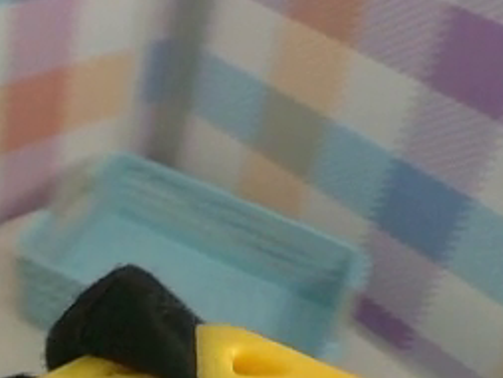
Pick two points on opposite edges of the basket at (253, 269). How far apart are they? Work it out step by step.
True size ~ 33.2 cm
Opposite edges: (23, 234), (367, 271)
Size in pixels = sqrt((367 - 23)**2 + (271 - 234)**2) = 346 px
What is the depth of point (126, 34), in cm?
89.6
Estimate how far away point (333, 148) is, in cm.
86.7
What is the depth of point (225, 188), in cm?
98.7
